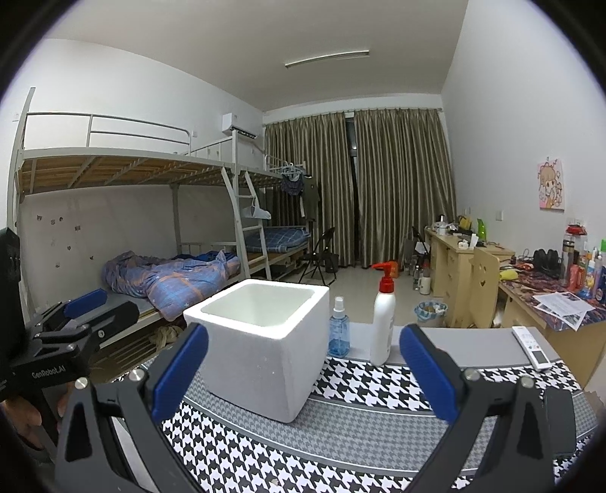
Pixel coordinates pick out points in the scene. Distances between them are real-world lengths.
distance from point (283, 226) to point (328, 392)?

396 cm

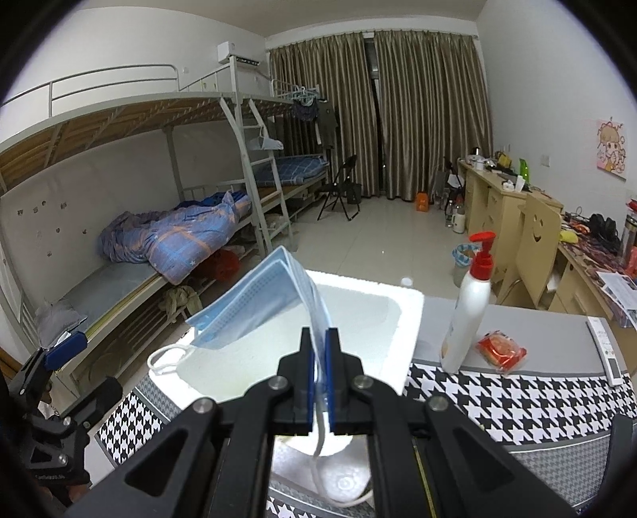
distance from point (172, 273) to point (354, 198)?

260 cm

